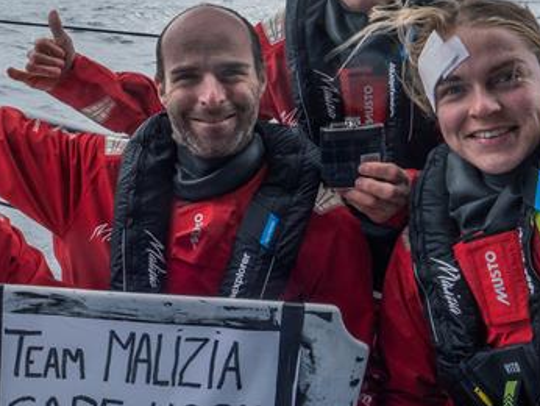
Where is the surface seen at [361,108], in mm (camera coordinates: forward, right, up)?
(2312, 208, 218)

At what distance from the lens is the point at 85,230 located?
7.27 feet

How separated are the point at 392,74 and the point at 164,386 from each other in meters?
1.02

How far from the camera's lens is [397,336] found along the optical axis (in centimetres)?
187

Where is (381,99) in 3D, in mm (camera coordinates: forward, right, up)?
(2301, 253, 238)

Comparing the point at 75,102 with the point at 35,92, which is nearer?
the point at 75,102

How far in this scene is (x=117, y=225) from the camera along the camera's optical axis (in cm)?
193

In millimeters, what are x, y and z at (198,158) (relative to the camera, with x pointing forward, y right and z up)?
(1949, -141, 88)

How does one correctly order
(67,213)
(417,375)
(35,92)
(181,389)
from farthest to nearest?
1. (35,92)
2. (67,213)
3. (417,375)
4. (181,389)

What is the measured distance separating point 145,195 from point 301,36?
670 millimetres

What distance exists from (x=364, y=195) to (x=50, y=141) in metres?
0.78

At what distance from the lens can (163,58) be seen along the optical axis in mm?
2003

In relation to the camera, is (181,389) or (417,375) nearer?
(181,389)

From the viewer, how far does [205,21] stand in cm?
200

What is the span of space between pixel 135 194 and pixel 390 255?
1.77 feet

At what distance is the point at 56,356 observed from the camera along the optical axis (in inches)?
59.9

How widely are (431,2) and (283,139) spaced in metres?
0.58

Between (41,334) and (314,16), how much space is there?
45.9 inches

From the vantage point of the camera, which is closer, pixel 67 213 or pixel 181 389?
pixel 181 389

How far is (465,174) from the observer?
1.79 m

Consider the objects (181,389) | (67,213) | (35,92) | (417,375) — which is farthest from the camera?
(35,92)

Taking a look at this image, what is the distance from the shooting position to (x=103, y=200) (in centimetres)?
218

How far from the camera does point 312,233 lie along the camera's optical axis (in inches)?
75.4
